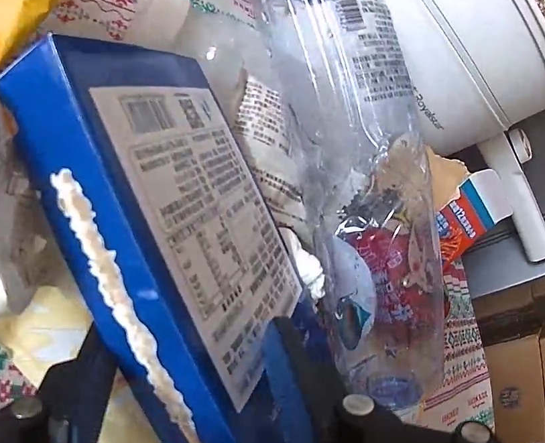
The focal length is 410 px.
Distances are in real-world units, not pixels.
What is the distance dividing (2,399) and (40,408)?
52 mm

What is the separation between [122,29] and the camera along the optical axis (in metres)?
0.188

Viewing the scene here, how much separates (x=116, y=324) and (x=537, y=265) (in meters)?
0.522

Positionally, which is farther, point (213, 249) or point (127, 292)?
point (213, 249)

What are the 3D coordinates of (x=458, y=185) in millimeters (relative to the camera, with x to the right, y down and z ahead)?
(143, -27, 292)

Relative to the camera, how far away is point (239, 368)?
107mm

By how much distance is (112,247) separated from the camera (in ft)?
0.287

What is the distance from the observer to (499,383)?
0.961 meters

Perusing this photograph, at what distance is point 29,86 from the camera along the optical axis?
0.081m

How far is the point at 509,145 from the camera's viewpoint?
0.343 m

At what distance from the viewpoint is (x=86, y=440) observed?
0.071 m

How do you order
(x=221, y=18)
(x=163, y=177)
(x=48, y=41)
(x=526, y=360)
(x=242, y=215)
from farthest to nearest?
(x=526, y=360), (x=221, y=18), (x=242, y=215), (x=163, y=177), (x=48, y=41)

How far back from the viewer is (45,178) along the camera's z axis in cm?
8.6

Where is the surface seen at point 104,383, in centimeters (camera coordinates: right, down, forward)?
(-4.0, 4.0, 8.9)

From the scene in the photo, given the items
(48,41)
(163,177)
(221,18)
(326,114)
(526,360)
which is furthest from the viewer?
(526,360)

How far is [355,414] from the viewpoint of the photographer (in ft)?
0.253

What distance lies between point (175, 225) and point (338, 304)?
101mm

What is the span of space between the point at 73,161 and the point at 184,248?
3.5cm

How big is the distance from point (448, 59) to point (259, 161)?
14.3cm

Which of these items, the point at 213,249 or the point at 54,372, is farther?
the point at 213,249

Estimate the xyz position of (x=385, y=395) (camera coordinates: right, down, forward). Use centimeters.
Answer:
(5.7, 8.2, 18.1)

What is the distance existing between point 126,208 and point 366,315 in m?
0.126

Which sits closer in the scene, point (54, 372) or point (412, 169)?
point (54, 372)
